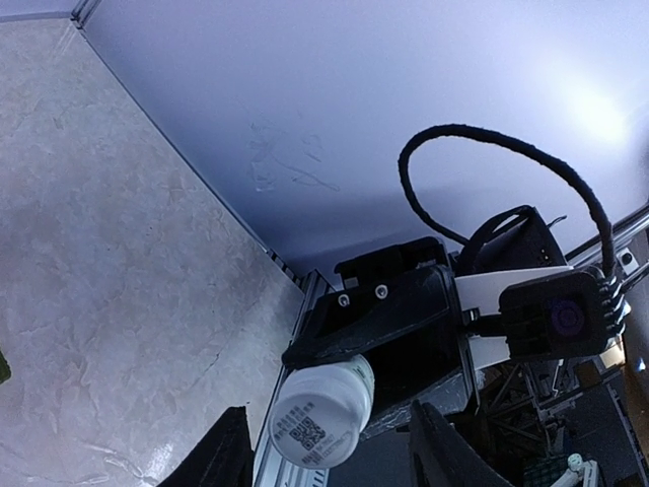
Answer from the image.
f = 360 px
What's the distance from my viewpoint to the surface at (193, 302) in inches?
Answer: 17.0 inches
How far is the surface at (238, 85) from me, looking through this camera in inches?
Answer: 22.5 inches
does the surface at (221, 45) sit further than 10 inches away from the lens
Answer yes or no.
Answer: yes
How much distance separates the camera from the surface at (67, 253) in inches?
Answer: 12.2 inches
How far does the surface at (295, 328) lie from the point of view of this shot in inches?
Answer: 22.7 inches
